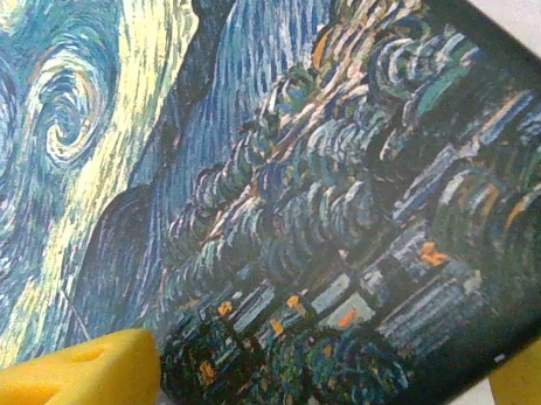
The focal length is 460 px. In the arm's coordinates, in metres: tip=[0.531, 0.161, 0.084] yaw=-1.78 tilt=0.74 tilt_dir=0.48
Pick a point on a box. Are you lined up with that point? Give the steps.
Box: at (333, 191)
Going straight down, the gripper lands at: (323, 354)
Gap right in the image ≈ 0.011 m
Gap up in the image ≈ 0.031 m
Image right, in the arm's axes = (cos(yaw), sin(yaw)) = (cos(-1.78), sin(-1.78)) = (-0.208, -0.978)
Image up, in the arm's axes = (-sin(yaw), cos(yaw)) = (0.978, -0.208)
Move = gap right × image right + gap up × image up = 0.011 × (-0.208, -0.978) + 0.031 × (0.978, -0.208) = (0.028, -0.017) m
New position = tip + move = (0.531, 0.161) + (0.028, -0.017) = (0.559, 0.144) m
Distance to move = √(0.028² + (-0.017)²) = 0.033 m
Lined up (within 0.02 m)? 0.033 ≥ 0.02, so no
